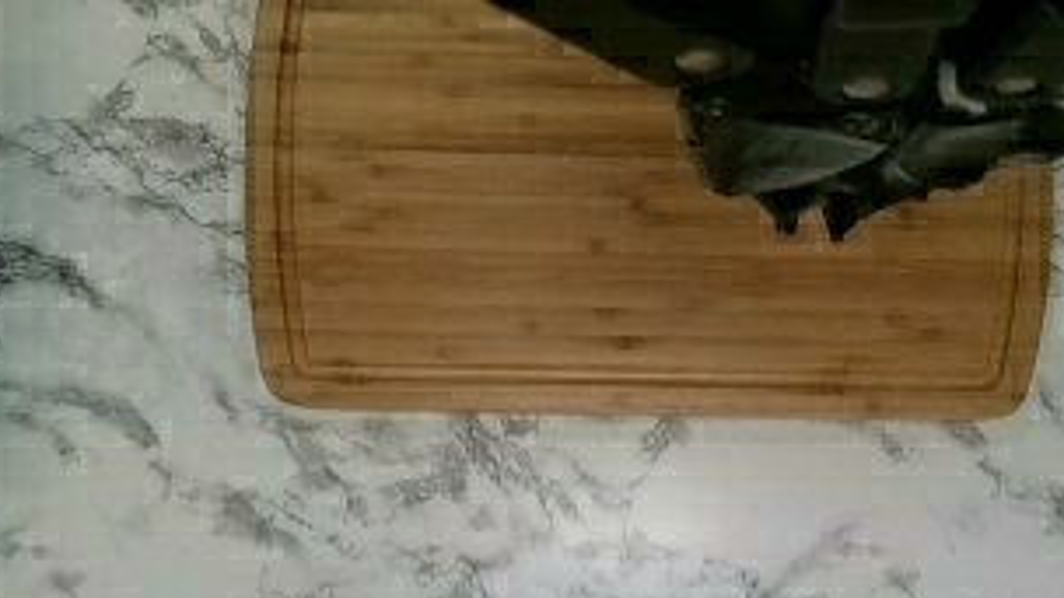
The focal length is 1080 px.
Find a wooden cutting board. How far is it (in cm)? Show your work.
Pixel: (505, 267)
Endpoints: (248, 202), (1050, 215)
Span in the image = √((1050 - 248)² + (215 - 202)²) = 802 px
Actual span ≈ 41.8 cm
Depth = focal length · actual span / span in the image = 1080 · 41.8 / 802 = 56.3 cm
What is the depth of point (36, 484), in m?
0.568
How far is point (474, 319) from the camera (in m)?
0.559
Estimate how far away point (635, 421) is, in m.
0.576
